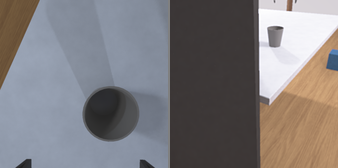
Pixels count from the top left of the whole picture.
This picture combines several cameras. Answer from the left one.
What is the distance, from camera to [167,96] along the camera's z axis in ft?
1.159

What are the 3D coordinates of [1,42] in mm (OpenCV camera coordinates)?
(-528, -269, 1105)

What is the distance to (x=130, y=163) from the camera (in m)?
0.368

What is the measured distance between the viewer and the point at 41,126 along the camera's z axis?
0.357 meters

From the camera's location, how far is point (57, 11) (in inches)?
13.13

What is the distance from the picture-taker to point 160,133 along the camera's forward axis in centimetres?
36.1

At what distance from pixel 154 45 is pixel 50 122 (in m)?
0.264

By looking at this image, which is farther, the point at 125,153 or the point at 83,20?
the point at 125,153

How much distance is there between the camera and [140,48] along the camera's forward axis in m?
0.342

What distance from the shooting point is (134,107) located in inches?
10.55

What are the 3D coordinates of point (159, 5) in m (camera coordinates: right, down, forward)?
(0.148, -0.153, 0.334)

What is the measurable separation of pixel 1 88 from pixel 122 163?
0.296 meters

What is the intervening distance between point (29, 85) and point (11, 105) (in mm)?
57

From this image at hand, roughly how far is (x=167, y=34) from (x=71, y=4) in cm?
19.8

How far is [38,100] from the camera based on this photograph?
351 millimetres
